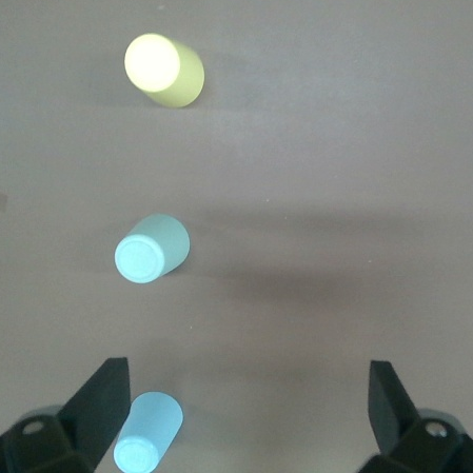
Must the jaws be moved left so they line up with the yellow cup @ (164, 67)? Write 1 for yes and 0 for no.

1

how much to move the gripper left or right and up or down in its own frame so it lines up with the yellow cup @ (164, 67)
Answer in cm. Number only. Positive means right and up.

-10.4, 18.6

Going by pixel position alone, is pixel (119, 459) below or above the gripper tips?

below

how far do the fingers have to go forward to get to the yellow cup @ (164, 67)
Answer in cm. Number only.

27.2

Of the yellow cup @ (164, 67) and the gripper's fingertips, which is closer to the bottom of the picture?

the gripper's fingertips

